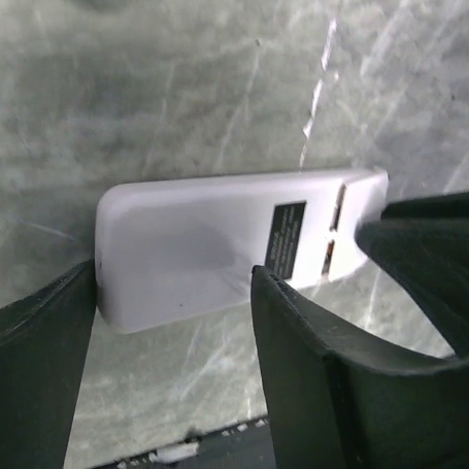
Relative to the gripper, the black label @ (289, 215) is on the right.
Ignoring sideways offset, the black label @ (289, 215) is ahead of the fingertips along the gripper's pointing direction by 2.4 cm.
